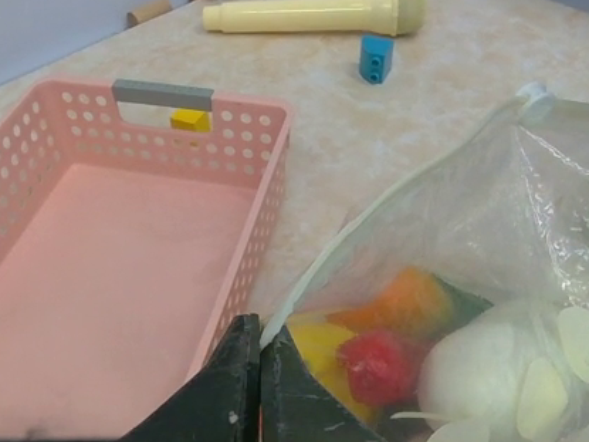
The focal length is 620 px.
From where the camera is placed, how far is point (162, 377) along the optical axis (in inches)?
15.01

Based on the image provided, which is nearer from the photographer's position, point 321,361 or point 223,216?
point 321,361

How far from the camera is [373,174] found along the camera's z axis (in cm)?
51.9

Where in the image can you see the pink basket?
(30, 145)

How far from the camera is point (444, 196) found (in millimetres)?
229

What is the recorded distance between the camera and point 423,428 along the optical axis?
0.685 feet

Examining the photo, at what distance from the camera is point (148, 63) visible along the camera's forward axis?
647 mm

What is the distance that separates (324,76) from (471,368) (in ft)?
1.495

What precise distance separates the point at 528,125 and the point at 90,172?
383 mm

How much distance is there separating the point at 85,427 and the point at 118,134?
0.239 metres

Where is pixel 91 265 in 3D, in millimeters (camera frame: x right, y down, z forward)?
(-151, 33, 447)

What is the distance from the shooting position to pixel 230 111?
45.6cm

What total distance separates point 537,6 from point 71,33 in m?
0.525

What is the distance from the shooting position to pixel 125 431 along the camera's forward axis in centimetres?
35.6

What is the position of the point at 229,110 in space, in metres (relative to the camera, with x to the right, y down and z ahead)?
(-0.049, -0.081, 0.455)

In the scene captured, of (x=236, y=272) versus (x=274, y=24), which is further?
(x=274, y=24)

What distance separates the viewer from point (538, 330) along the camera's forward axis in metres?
0.231

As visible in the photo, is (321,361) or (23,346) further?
(23,346)
